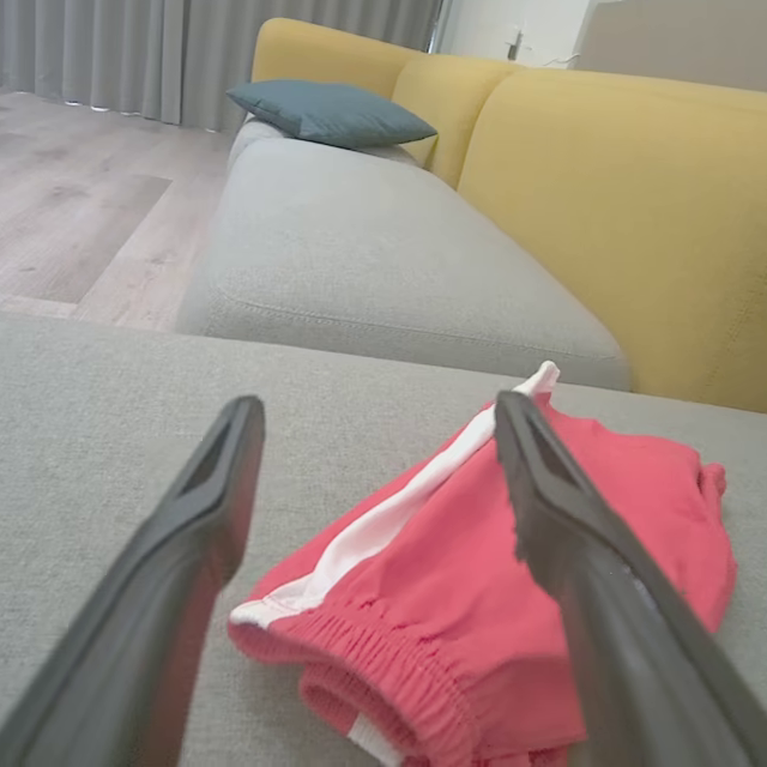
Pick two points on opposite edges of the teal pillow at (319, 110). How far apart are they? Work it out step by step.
Actual size ≈ 64.8 cm
Endpoints: (227, 94), (435, 132)
Apparent size = √((435 - 227)² + (132 - 94)²) = 211 px
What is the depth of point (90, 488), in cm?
28.0
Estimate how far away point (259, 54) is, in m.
2.654
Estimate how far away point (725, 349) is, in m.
0.687
